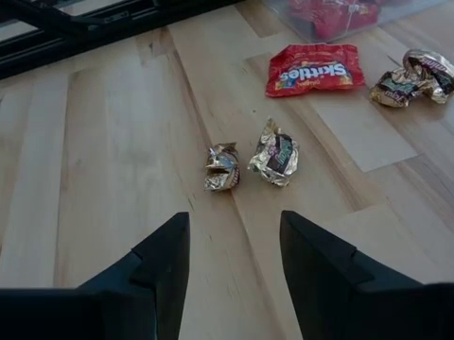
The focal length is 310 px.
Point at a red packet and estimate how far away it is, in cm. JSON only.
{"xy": [315, 69], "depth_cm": 27.7}
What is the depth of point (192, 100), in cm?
30.3
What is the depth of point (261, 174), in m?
0.22
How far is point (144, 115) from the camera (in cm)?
30.5
